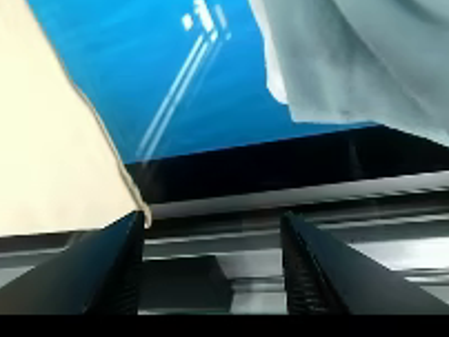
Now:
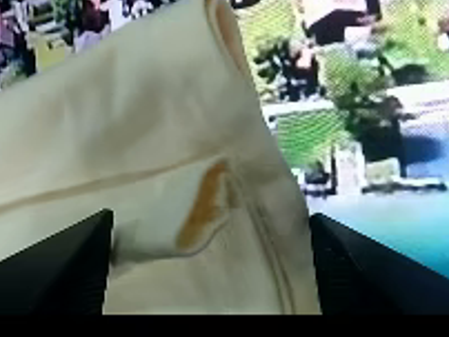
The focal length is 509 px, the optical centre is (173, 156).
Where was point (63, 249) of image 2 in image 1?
on the gripper
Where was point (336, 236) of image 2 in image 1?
on the gripper
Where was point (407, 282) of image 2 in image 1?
on the gripper
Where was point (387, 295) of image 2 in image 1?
on the gripper
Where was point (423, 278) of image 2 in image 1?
on the gripper
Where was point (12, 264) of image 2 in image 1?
on the gripper
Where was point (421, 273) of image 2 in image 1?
on the gripper
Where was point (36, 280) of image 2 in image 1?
on the gripper
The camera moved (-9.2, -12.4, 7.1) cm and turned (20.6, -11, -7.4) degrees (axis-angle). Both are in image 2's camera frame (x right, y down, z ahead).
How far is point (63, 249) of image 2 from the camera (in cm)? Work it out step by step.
Match in image 1: it moves with the camera, so can't triangulate
Depth by eye ≈ 14.0 cm
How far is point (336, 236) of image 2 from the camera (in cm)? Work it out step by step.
Match in image 1: it moves with the camera, so can't triangulate
Depth by eye ≈ 15.4 cm
